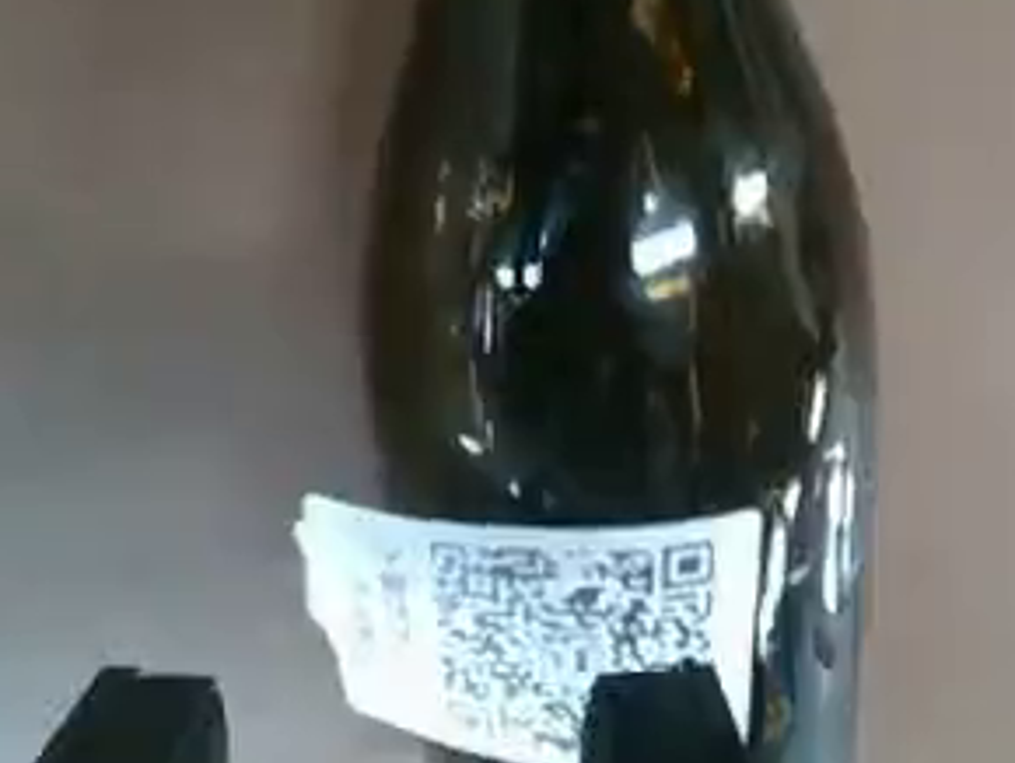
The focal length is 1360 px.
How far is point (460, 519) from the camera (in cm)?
20.4
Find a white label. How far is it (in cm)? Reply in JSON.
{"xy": [540, 631], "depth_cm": 20.2}
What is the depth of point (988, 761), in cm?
40.6
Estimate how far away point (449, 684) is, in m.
0.213
